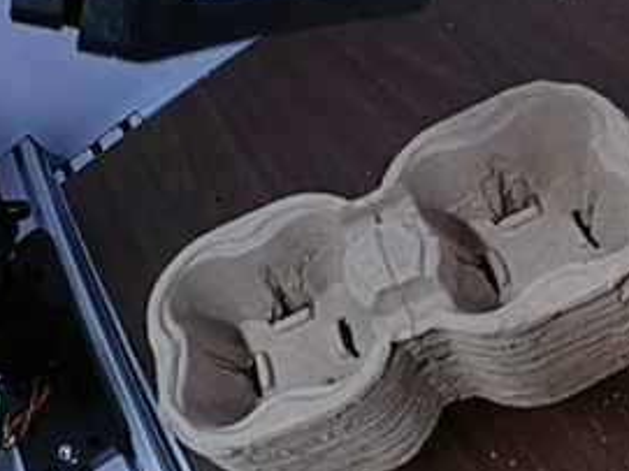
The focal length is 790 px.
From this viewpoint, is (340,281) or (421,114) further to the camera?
(421,114)

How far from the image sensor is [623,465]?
329 mm

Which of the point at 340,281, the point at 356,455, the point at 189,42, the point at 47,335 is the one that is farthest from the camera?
the point at 47,335

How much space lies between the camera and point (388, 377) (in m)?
0.280

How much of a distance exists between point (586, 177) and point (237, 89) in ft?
1.057

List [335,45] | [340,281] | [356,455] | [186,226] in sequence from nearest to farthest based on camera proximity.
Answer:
[356,455], [340,281], [186,226], [335,45]

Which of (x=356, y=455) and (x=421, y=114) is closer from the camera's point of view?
(x=356, y=455)

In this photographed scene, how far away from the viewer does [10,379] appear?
459mm

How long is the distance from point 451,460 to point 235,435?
0.419 feet

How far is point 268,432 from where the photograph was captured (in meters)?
0.278

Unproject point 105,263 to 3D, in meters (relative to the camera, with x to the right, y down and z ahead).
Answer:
(-0.141, 0.019, 0.519)

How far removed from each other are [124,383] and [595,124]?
30.5cm

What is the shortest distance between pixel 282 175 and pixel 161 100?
19.1cm

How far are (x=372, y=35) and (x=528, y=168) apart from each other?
25.8cm

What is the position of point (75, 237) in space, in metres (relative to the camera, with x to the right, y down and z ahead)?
(-0.171, 0.002, 0.547)

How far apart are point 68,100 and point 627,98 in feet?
1.453

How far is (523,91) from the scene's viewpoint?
0.315 m

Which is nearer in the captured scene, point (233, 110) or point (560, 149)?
point (560, 149)

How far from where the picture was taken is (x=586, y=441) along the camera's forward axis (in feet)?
1.123

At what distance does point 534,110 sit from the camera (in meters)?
0.313

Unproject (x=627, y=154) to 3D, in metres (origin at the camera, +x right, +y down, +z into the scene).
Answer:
(0.117, -0.030, 0.278)

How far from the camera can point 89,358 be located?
46.7cm

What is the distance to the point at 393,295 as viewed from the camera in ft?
0.955
